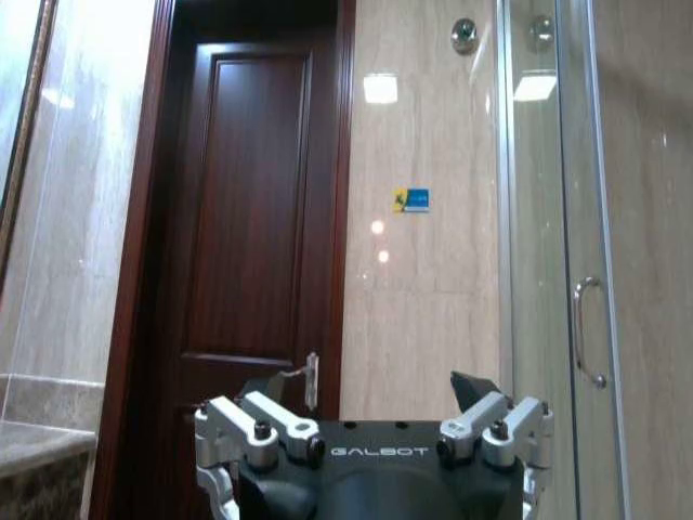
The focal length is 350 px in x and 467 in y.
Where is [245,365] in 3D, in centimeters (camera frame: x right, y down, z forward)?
(-38.7, 27.6, 129.6)

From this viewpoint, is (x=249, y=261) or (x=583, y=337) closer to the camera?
(x=583, y=337)

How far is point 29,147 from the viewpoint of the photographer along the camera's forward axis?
1328 mm

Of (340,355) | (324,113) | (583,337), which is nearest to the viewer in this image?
(583,337)

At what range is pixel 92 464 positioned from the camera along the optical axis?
3.908ft

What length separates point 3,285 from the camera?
4.153 feet

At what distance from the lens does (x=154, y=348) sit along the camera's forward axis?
134.6 cm

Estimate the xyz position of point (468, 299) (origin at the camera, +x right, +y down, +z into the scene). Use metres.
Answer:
(0.388, 0.084, 1.159)

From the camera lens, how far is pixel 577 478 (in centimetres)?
69.9

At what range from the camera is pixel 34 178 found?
53.57 inches

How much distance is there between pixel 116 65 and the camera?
144.2cm

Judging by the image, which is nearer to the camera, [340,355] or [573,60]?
[573,60]

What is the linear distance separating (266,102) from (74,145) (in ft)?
2.56

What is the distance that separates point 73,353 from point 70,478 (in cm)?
33.1

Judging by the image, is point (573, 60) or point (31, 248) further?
point (31, 248)

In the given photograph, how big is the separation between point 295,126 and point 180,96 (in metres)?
0.51

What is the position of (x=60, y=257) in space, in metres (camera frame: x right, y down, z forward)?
(-1.116, -0.024, 1.342)

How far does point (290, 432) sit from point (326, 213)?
48.96 inches

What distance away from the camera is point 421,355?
1.15m

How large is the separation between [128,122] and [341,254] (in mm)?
959

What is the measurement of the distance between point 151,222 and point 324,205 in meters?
0.67

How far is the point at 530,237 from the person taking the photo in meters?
1.10

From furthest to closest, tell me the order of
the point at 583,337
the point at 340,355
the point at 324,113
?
1. the point at 324,113
2. the point at 340,355
3. the point at 583,337
